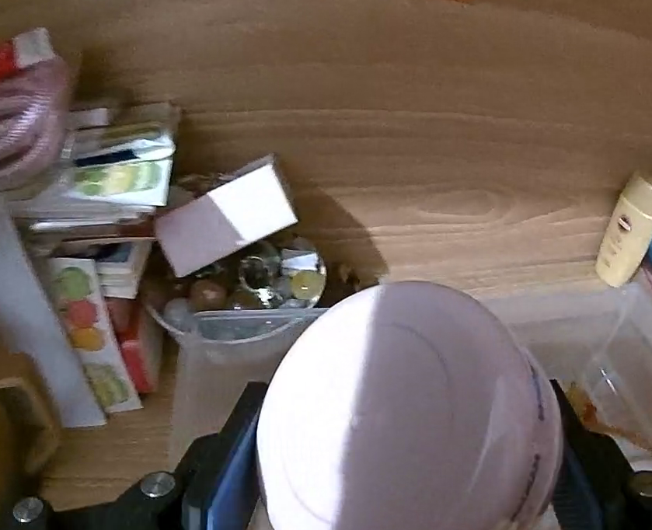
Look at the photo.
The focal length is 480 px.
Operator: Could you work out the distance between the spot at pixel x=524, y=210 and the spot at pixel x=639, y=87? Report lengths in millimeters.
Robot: 142
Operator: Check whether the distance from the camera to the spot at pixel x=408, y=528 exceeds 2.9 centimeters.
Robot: yes
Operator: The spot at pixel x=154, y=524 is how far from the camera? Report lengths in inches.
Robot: 2.6
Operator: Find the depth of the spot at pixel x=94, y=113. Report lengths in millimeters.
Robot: 214
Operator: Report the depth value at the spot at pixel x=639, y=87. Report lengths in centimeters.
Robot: 29.9
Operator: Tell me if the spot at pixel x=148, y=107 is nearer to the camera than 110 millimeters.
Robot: no
